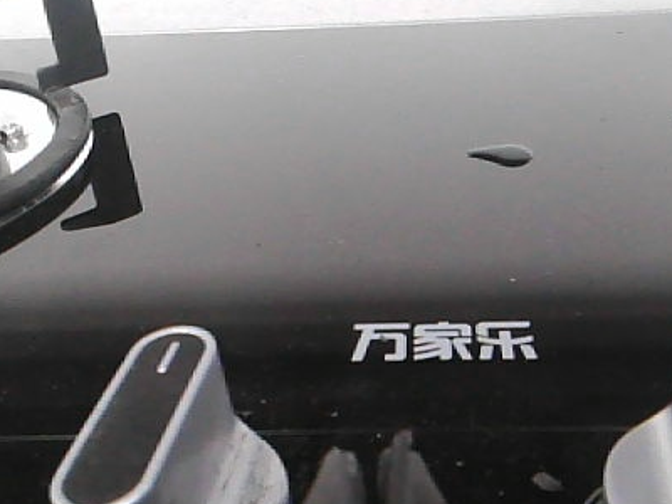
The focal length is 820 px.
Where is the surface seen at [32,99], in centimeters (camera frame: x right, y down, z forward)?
(-12.4, -6.2, 34.8)

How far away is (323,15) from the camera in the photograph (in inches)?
19.62

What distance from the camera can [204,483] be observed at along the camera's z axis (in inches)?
5.39

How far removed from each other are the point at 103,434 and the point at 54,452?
2.46 inches

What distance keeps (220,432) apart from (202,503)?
1.3cm

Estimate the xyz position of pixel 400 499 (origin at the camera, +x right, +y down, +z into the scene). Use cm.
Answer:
(0.7, 2.8, 9.2)

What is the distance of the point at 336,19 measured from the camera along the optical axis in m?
0.49

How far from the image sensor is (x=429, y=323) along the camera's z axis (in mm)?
213

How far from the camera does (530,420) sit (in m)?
0.18

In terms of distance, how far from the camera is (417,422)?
0.18 metres

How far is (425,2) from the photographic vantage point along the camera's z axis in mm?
497

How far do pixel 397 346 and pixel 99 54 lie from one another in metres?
0.22

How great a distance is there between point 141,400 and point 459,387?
8.3 cm

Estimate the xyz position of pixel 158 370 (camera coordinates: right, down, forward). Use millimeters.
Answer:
(-30, 20, 142)

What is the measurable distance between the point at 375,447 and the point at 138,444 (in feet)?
0.21

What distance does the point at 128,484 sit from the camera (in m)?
0.12

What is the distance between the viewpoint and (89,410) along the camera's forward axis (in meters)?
0.20
